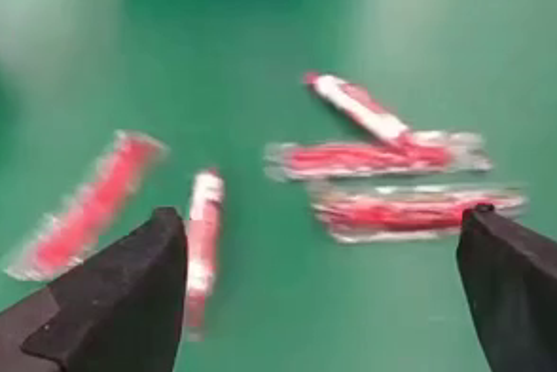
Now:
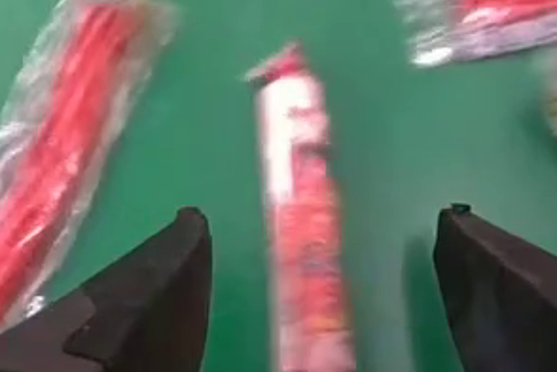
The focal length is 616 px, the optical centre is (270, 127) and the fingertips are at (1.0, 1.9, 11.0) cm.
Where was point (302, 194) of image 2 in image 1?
[205, 217]
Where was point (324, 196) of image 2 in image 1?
[214, 220]
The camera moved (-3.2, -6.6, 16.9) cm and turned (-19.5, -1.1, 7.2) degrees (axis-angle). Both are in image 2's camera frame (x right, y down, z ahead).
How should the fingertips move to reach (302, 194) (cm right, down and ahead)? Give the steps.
Same point in image 1: (205, 217)
Lens distortion: small
Without the rotation = (205, 217) rotated by (19.5, 1.1, -7.2) degrees = (215, 13)
Shift in y = 13 − 194 = -181 px
Pixels from centre = 13 − 127 = -114 px
Depth = (focal length × move down − pixels from centre × move ahead) / shift = (616 × (-6.6) − (-114) × 16.9) / (-181) = (-4065.6 − (-1926.6)) / (-181) = -2139 / (-181) = 11.8 cm
Right of the camera = (x − centre x) × depth / focal length = (302 − 270) × 11.8 / 616 = 0.6 cm
Down from the camera = (y − centre y) × depth / focal length = (194 − 127) × 11.8 / 616 = 1.3 cm
Offset = (right, down, depth) − fingertips = (0.6, 1.3, 11.8) − (1.0, 1.9, 11.0) = (-0.4, -0.6, 0.8) cm
Between the fingers? maybe
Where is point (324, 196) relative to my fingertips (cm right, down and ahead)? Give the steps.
Same point in image 1: (214, 220)
Lens distortion: small
Without the rotation = (214, 220) rotated by (19.5, 1.1, -7.2) degrees = (225, 14)
Shift in y = 14 − 196 = -182 px
Pixels from centre = 14 − 127 = -113 px
Depth = (focal length × move down − pixels from centre × move ahead) / shift = (616 × (-6.6) − (-113) × 16.9) / (-182) = (-4065.6 − (-1909.7)) / (-182) = -2155.9 / (-182) = 11.8 cm
Right of the camera = (x − centre x) × depth / focal length = (324 − 270) × 11.8 / 616 = 1.0 cm
Down from the camera = (y − centre y) × depth / focal length = (196 − 127) × 11.8 / 616 = 1.3 cm
Offset = (right, down, depth) − fingertips = (1.0, 1.3, 11.8) − (1.0, 1.9, 11.0) = (0.0, -0.6, 0.8) cm
Between the fingers? maybe
